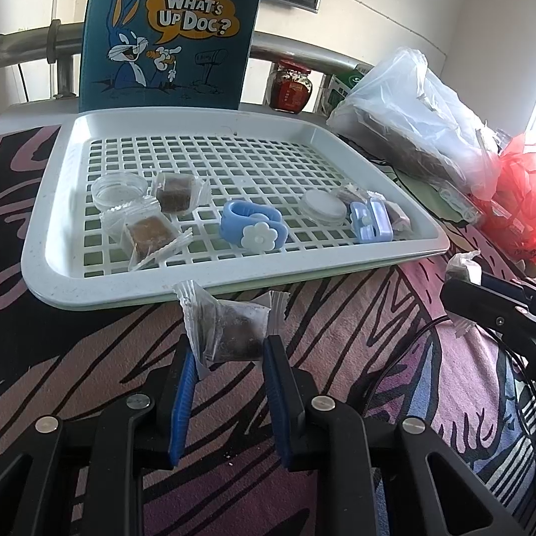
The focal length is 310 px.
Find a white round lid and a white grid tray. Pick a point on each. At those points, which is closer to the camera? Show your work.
White round lid: pixel (323, 207), depth ≈ 23.1 cm
White grid tray: pixel (46, 239), depth ≈ 13.4 cm
Compare the depths: 13.4 < 23.1
Answer: white grid tray
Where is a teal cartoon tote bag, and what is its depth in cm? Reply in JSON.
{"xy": [173, 25], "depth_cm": 34.5}
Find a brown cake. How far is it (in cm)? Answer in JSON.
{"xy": [233, 327], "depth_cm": 11.8}
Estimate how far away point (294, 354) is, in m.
0.159
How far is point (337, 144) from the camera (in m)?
0.340
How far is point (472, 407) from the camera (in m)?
0.142
